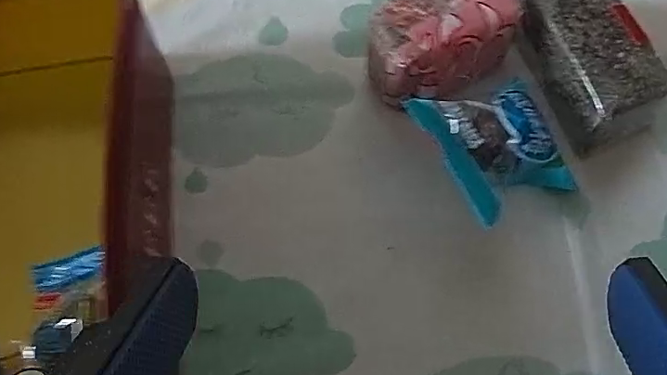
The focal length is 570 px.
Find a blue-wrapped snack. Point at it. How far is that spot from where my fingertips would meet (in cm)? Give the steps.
Where the fingertips would meet: at (402, 257), depth ≈ 13.1 cm
Blue-wrapped snack: at (497, 141), depth ≈ 16.7 cm
Forward = object depth - fingertip depth = 16.7 - 13.1 = 3.6 cm
Right of the fingertips ≈ 2.8 cm
Down from the fingertips ≈ -2.5 cm
Total distance = sqrt(forward^2 + right^2 + down^2) = sqrt(3.6^2 + 2.8^2 + (-2.5)^2) = 5.2 cm
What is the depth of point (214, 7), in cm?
21.2
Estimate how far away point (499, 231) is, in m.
0.176
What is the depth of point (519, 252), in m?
0.173
